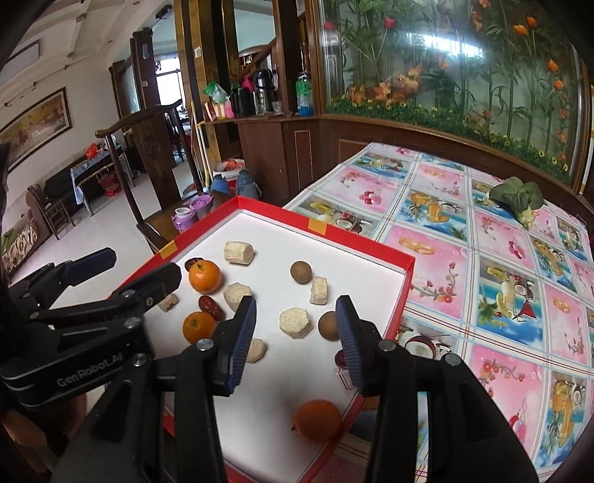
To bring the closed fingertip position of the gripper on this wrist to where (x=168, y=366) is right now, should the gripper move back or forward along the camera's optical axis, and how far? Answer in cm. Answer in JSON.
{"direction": "back", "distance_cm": 6.4}

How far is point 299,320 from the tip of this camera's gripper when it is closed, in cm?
6.4

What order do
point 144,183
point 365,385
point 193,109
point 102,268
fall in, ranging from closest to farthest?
1. point 365,385
2. point 102,268
3. point 193,109
4. point 144,183

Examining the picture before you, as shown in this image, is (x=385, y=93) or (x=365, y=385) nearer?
(x=365, y=385)

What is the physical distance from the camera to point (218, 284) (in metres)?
0.223

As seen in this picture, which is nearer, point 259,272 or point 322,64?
point 259,272

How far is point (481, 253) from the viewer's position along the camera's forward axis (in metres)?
0.252

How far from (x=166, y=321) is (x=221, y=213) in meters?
0.170

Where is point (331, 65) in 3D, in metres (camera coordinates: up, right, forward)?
(1.121, 0.233, 1.096)

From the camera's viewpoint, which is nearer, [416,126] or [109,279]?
[416,126]

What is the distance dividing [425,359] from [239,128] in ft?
5.744

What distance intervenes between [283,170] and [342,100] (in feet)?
2.079

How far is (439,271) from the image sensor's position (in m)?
0.241

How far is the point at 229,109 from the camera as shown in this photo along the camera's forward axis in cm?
145.2

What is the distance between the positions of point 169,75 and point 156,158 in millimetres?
4589

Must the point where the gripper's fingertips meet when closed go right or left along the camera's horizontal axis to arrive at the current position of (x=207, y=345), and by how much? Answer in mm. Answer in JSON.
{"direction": "left", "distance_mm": 33}

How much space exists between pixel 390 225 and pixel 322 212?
10.5cm

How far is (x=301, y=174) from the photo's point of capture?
156.0cm

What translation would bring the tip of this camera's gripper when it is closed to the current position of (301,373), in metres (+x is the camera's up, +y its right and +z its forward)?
(-0.068, 0.005, 0.036)

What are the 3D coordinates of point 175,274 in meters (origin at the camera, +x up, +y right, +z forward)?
(-0.018, -0.073, 0.126)

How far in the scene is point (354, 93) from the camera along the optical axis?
1140 millimetres

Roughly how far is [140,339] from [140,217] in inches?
41.78

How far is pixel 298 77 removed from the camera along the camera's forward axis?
3.831ft

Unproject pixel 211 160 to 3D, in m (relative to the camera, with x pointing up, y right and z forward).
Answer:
(0.790, -0.783, 1.945)

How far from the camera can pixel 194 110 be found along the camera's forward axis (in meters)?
1.630

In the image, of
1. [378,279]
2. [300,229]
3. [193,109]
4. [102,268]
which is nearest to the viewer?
[102,268]

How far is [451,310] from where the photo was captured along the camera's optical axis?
0.198m
